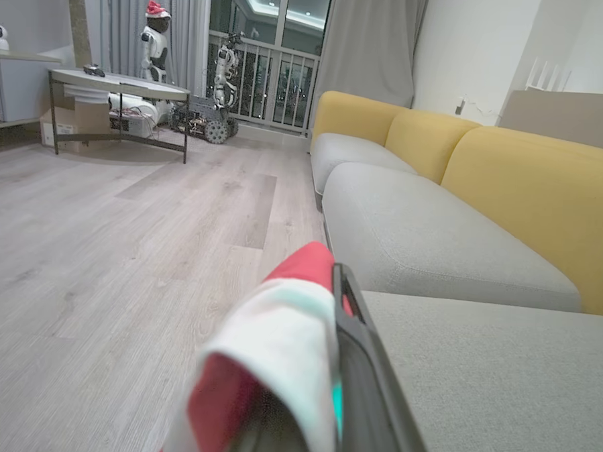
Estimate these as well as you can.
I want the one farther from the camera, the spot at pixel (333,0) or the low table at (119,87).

The spot at pixel (333,0)

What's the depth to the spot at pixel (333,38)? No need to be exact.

3.4 meters

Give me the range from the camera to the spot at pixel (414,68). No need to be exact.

3.4 meters

